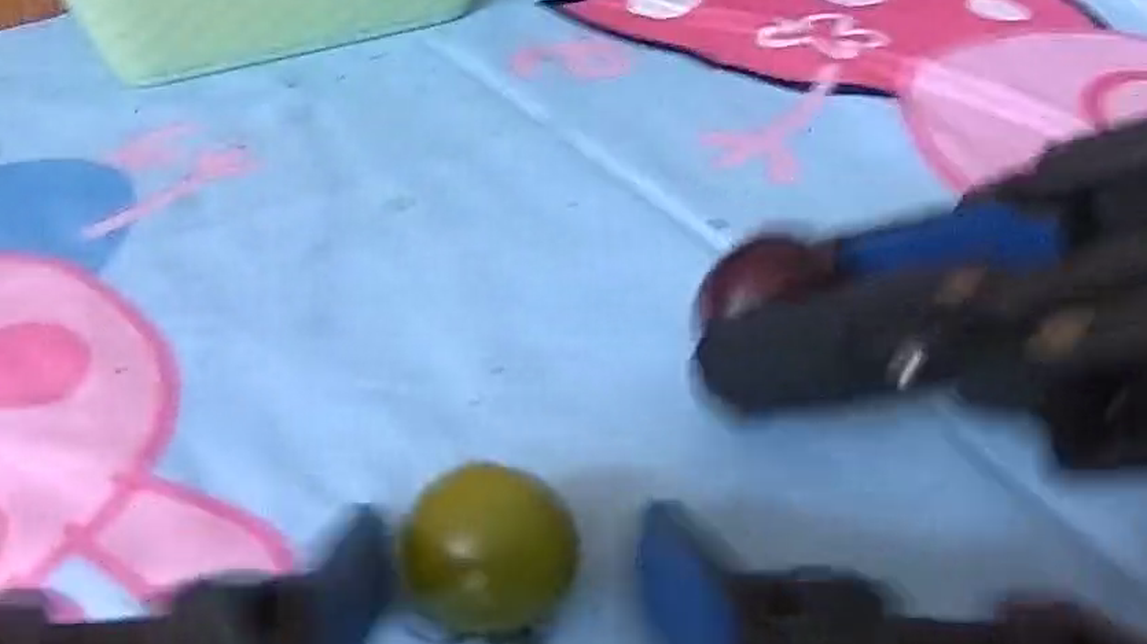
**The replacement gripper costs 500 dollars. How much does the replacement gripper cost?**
The replacement gripper costs 500 dollars.

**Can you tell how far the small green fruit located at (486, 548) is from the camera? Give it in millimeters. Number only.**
141

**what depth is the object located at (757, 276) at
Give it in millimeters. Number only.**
165

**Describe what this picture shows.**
Two robot grippers work above a light blue cloth with pink cartoon figures, one holding a dark red round object and the other positioned around a yellow-green ball-shaped object.

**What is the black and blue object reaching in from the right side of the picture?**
A robot gripper

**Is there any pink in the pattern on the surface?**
Yes, there is

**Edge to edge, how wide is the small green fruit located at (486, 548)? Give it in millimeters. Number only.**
26

